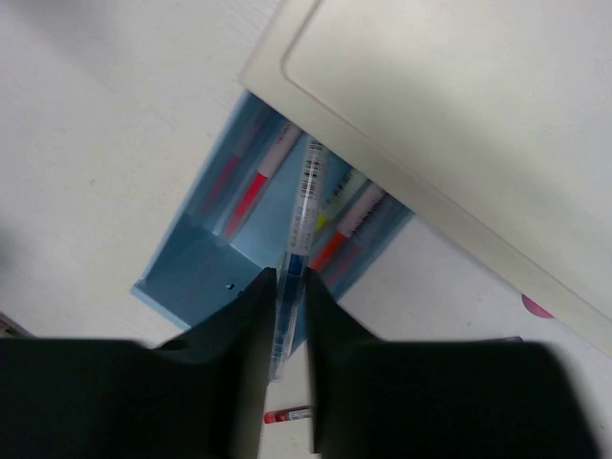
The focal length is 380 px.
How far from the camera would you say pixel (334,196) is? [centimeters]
20.2 centimeters

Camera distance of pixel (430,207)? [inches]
4.9 inches

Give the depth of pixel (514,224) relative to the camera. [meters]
0.121 meters

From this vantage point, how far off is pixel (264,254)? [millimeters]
226 millimeters

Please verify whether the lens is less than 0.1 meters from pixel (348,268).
no

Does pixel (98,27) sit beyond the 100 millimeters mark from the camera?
yes

